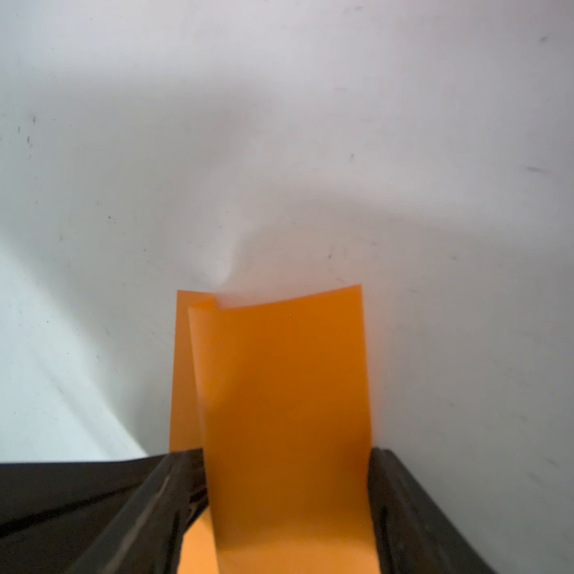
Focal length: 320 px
<question>In which direction and by how much should the end effector translate sideways to align with the separate orange sheet near <308, 529>?</question>
<answer>right 0.3 inches</answer>
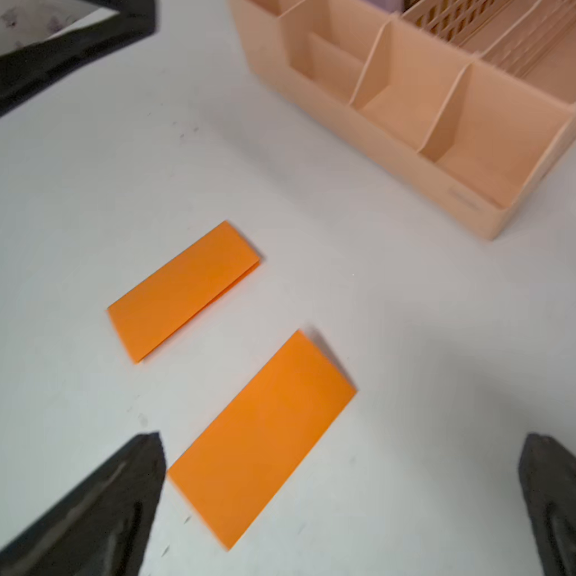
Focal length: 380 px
<question>In which direction and by how much should the end effector translate sideways to align with the paper near <254, 444>?</question>
<answer>left 2.2 inches</answer>
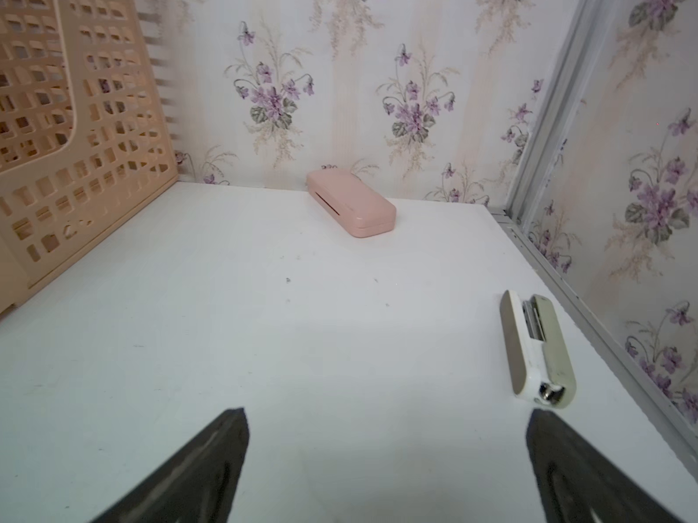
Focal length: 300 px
<question>In which direction and by how much should the end effector translate sideways to align with the small stapler?</question>
<answer>right 4.8 inches</answer>
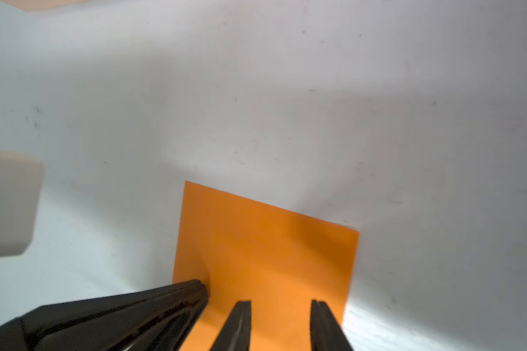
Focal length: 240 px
<question>In which direction and by how much should the end effector translate sideways to align with the separate orange sheet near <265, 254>?</question>
<answer>left 0.3 inches</answer>
